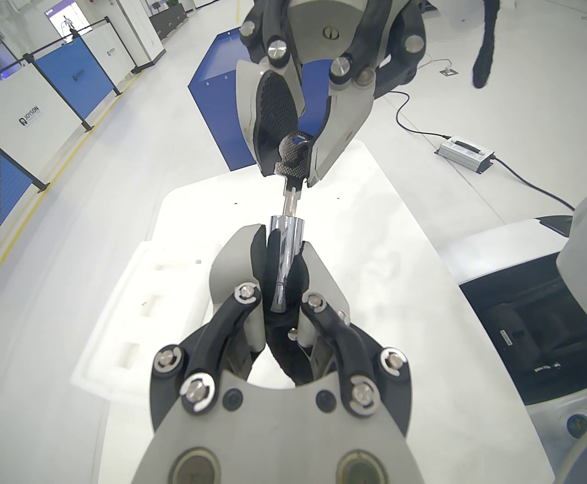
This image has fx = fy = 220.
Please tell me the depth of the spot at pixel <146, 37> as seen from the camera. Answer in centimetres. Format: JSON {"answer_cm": 441.4}
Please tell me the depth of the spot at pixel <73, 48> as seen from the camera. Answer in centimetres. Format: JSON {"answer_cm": 309.4}
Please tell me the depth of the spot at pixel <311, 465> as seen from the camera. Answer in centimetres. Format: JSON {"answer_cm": 4.7}
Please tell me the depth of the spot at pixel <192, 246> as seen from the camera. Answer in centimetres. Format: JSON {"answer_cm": 46.8}
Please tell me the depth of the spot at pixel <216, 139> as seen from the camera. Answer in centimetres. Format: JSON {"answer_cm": 64.6}
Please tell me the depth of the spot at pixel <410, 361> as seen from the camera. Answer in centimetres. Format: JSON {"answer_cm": 29.2}
